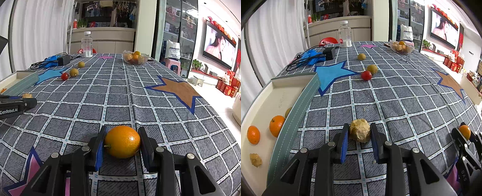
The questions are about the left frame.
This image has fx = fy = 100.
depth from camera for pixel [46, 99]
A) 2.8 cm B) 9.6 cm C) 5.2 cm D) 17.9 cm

D

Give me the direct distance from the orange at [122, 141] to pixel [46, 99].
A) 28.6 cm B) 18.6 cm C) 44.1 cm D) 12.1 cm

B

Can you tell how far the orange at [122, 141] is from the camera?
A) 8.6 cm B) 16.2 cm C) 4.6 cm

A

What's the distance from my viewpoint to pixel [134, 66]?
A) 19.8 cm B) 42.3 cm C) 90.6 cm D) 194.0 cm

B

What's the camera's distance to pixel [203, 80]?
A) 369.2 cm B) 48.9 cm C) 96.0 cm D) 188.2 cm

D

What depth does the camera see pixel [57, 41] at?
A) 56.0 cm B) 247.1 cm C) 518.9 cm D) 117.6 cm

D

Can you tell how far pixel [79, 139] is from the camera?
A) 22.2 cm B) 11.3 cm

B

